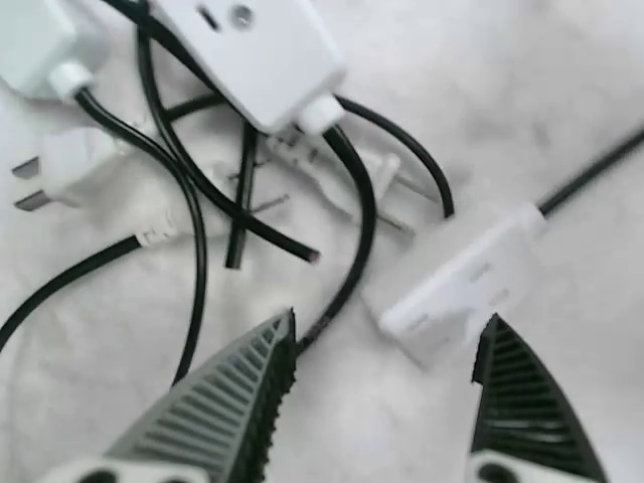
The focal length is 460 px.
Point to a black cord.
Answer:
(368, 233)

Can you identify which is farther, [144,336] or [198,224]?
[144,336]

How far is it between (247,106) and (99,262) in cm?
7.4

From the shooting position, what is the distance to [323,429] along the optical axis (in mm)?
167

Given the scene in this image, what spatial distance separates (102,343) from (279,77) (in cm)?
11.3

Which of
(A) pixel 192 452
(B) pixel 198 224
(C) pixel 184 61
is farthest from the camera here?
(B) pixel 198 224

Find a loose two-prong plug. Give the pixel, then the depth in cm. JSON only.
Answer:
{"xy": [55, 166], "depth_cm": 13.4}

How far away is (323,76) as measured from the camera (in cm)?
10.2

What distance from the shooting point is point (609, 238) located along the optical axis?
0.449 ft

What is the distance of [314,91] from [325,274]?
61 millimetres

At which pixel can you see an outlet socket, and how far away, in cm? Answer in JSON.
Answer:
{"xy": [257, 51], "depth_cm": 9.9}

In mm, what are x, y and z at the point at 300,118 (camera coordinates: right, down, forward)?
(-3, -28, 110)

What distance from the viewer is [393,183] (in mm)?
134

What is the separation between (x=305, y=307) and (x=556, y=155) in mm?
87

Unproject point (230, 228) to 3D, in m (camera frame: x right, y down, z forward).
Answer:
(-0.024, -0.002, 0.134)

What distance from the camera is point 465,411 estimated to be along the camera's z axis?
16.1cm

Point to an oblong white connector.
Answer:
[458, 287]

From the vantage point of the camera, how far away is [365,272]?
144mm

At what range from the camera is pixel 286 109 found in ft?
0.344

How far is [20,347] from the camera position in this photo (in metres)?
0.162
